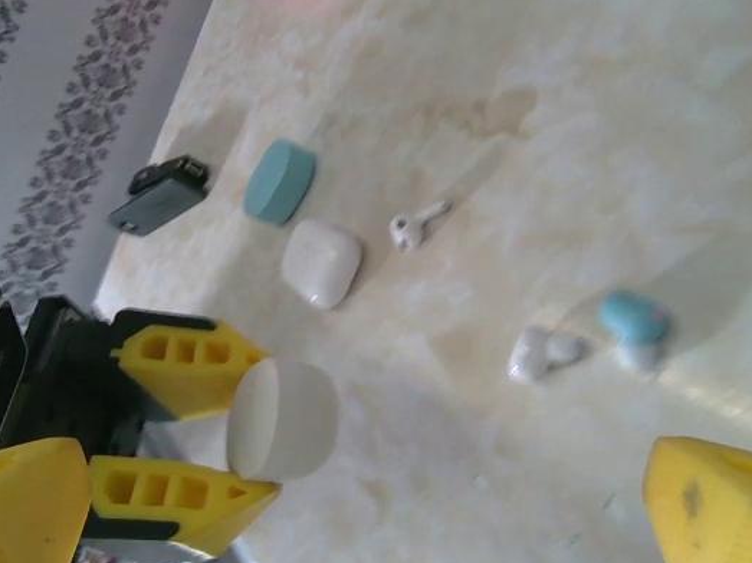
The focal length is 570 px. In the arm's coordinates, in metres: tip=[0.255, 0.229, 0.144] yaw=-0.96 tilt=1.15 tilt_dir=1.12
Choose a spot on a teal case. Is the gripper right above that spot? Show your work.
Teal case: pixel (282, 180)
Going straight down, the gripper lands at: (682, 498)
Gap right in the image ~ -0.191 m
Gap up in the image ~ 0.202 m
Image right, in the arm's axes = (cos(yaw), sin(yaw)) = (cos(-0.96), sin(-0.96)) = (0.574, -0.819)
Image up, in the arm's axes = (-sin(yaw), cos(yaw)) = (0.819, 0.574)
Move = gap right * image right + gap up * image up = -0.191 * (0.574, -0.819) + 0.202 * (0.819, 0.574) = (0.056, 0.272) m
New position = tip + move = (0.255, 0.229) + (0.056, 0.272) = (0.311, 0.501) m
Distance to move = sqrt(0.056**2 + 0.272**2) = 0.278 m
Lined up (within 0.02 m)? 0.278 >= 0.02, so no
